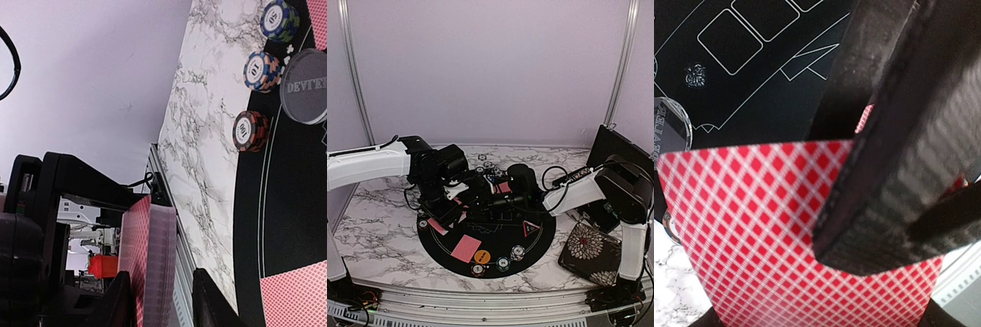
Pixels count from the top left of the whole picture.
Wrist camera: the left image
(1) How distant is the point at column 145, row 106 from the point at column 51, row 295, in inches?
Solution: 21.7 inches
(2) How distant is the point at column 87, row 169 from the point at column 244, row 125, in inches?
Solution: 6.2 inches
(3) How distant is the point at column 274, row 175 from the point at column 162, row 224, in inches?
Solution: 5.6 inches
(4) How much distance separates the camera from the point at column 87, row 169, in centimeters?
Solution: 12.5 centimeters
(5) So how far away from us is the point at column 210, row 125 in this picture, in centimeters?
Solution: 33.2 centimeters
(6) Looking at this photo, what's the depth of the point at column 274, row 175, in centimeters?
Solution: 19.6 centimeters
